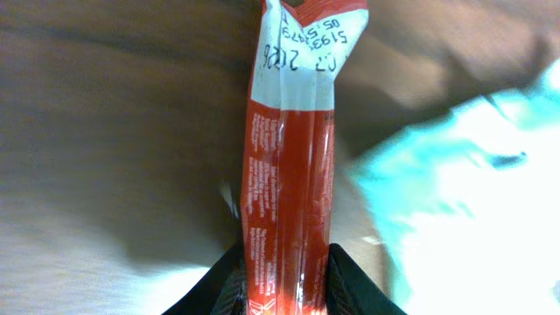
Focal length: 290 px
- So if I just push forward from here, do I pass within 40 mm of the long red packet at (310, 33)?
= No
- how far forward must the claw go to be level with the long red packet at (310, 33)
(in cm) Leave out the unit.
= 0.5
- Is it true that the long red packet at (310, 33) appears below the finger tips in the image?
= No
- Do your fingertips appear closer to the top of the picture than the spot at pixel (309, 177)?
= No
